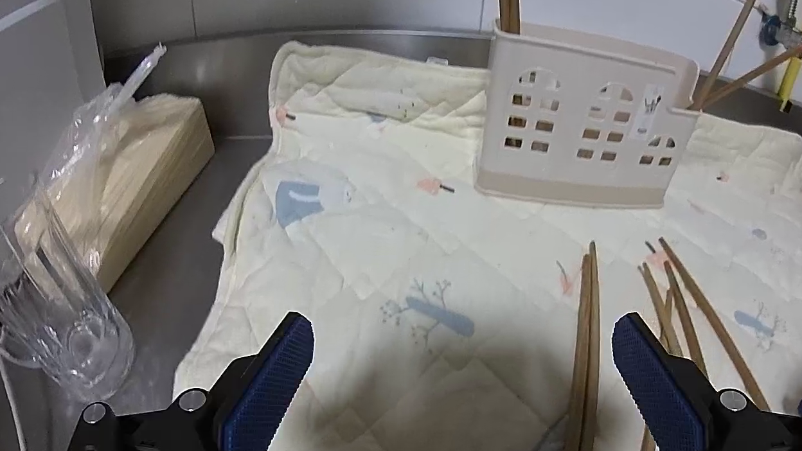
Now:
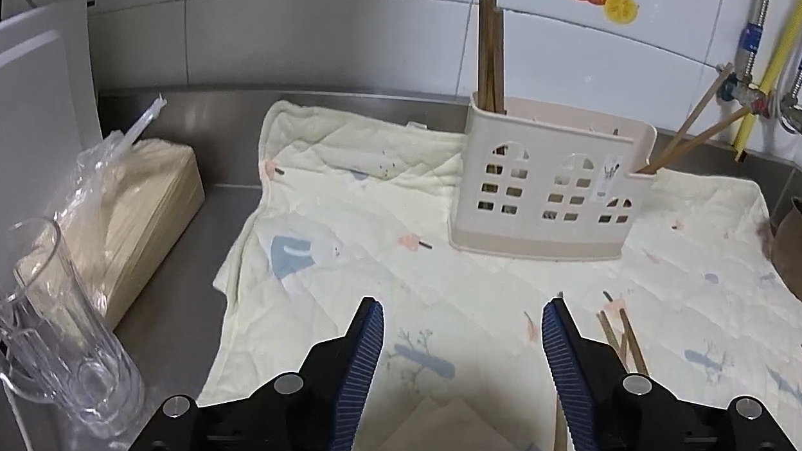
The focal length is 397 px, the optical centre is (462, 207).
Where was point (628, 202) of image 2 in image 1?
[671, 142]
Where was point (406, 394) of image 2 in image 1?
[416, 354]
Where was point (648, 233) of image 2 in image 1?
[692, 183]
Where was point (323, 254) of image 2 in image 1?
[333, 199]
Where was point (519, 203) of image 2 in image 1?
[551, 140]
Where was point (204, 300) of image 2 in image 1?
[206, 252]
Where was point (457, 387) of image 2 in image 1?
[475, 346]
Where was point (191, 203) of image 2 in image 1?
[197, 155]
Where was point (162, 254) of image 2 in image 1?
[166, 209]
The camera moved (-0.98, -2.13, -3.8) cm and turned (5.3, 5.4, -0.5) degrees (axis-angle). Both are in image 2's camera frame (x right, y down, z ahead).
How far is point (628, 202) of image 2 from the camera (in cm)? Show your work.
Match in image 1: (671, 142)
Lens distortion: too large to triangulate
Depth ≈ 37.6 cm
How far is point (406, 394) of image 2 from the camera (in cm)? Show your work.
Match in image 1: (416, 354)
Lens distortion: too large to triangulate
Depth ≈ 24.6 cm
